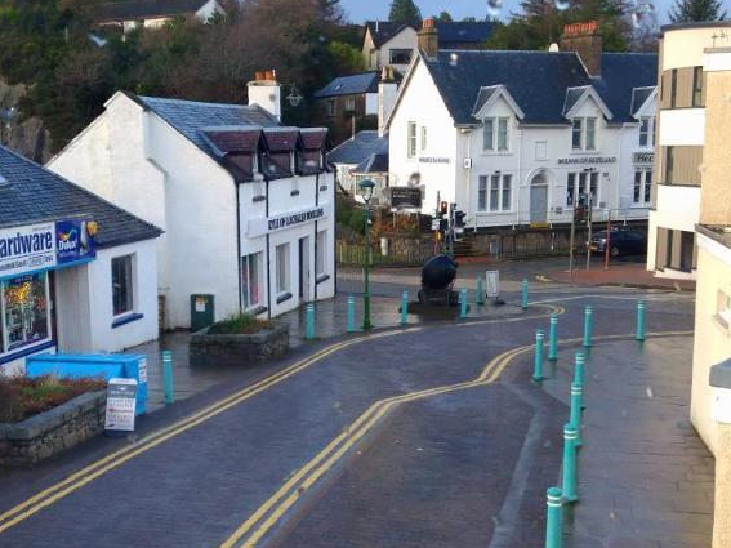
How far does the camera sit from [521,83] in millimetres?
59296

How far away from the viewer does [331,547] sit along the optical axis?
13096 millimetres

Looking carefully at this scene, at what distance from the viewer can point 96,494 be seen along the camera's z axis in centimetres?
1511

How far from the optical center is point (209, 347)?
2767cm

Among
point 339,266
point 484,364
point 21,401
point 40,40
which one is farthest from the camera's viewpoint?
point 40,40

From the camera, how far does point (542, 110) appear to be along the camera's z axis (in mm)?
59088

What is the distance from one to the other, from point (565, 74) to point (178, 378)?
4063 cm

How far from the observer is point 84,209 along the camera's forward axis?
28.5 metres

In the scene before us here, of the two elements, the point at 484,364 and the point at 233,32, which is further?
the point at 233,32

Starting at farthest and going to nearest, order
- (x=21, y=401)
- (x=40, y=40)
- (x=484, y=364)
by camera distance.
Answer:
(x=40, y=40)
(x=484, y=364)
(x=21, y=401)

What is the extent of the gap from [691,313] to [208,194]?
1575cm

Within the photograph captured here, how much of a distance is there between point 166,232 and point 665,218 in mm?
23233

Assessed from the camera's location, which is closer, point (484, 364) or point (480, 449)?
point (480, 449)

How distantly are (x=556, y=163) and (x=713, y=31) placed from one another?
56.0 ft

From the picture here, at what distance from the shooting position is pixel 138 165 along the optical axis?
110ft

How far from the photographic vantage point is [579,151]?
60240 mm

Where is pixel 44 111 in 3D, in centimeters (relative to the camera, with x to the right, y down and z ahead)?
(-1658, -836, 6001)

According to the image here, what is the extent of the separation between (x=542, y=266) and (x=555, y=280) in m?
5.21

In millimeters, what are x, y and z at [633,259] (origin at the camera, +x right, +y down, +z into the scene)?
(12670, -626, 55914)

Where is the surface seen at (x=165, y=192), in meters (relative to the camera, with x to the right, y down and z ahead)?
(-5.79, -2.34, 33.64)

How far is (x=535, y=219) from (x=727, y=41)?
69.4ft

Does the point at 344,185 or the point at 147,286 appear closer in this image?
the point at 147,286

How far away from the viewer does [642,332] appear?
3014 cm
